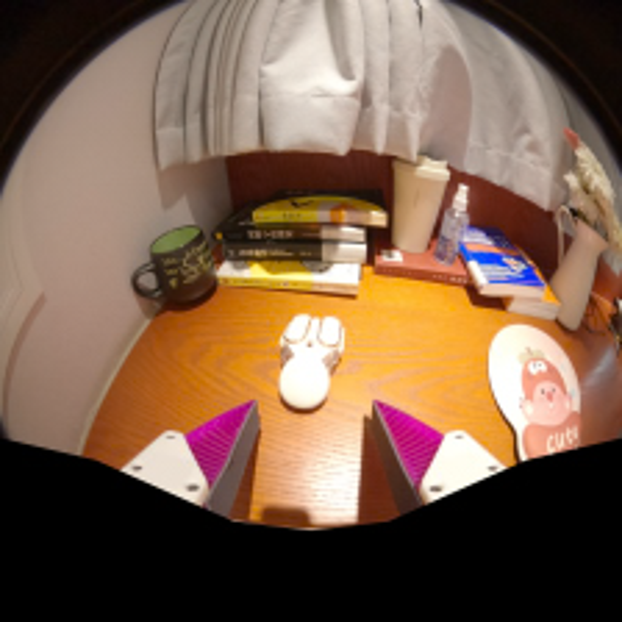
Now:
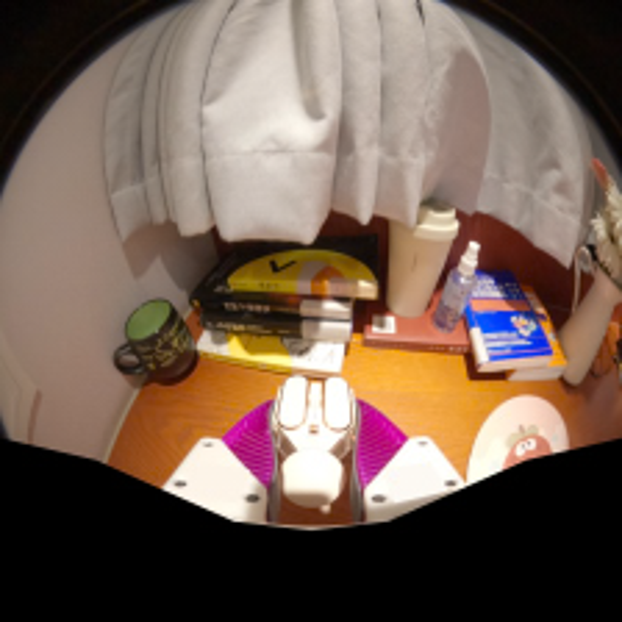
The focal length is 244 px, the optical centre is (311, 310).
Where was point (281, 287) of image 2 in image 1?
[303, 216]
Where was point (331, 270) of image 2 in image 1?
[346, 205]
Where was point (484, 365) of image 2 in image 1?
[484, 287]
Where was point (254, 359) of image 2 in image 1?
[276, 278]
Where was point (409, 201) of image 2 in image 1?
[411, 142]
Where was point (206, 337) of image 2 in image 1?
[226, 266]
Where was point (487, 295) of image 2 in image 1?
[479, 241]
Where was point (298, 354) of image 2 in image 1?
[318, 272]
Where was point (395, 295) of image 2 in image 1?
[400, 233]
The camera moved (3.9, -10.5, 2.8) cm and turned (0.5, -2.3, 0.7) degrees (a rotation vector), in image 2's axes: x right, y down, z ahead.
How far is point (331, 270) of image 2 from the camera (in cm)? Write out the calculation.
Same point in image 1: (346, 205)
Lens distortion: too large to triangulate
Depth ≈ 31.8 cm
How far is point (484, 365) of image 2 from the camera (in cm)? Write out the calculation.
Same point in image 1: (484, 287)
Lens distortion: too large to triangulate
Depth ≈ 24.5 cm
